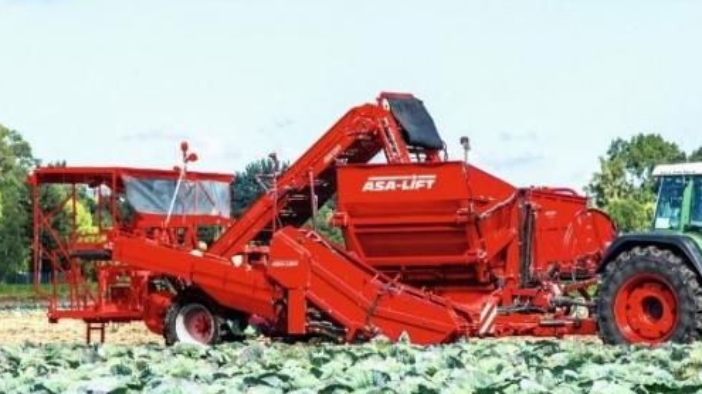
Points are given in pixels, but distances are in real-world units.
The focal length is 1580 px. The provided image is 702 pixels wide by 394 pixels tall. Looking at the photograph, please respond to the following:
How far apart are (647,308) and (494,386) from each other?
740 cm

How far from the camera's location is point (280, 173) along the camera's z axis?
22.4 metres

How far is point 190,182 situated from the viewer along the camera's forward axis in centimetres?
2308

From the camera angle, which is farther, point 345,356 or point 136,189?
point 136,189

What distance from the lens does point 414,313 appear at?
63.6ft

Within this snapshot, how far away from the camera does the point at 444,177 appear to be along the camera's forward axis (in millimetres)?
20120

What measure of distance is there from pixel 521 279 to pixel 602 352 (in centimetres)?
434

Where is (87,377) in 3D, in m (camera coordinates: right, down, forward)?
(-2.18, 1.49, 13.00)

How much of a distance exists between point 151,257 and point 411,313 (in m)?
4.06

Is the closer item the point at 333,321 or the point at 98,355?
the point at 98,355

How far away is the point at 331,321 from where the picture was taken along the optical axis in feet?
65.7

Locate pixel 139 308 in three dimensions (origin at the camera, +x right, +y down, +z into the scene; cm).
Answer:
(-293, 154, 2184)

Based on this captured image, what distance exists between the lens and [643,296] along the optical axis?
719 inches

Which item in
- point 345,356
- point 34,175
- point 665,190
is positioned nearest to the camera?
point 345,356

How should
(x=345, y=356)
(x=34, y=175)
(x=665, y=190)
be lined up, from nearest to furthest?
(x=345, y=356) < (x=665, y=190) < (x=34, y=175)

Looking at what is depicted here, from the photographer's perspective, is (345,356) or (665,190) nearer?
(345,356)

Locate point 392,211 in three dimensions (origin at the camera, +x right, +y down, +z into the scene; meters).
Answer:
(0.53, 0.19, 20.45)

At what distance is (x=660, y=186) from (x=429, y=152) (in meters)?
4.02

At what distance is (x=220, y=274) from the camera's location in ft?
68.0

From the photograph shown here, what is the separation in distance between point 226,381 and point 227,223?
37.1 ft

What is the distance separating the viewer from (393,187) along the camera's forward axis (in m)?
20.5

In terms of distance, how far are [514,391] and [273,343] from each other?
9.49 metres

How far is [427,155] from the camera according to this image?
71.3ft
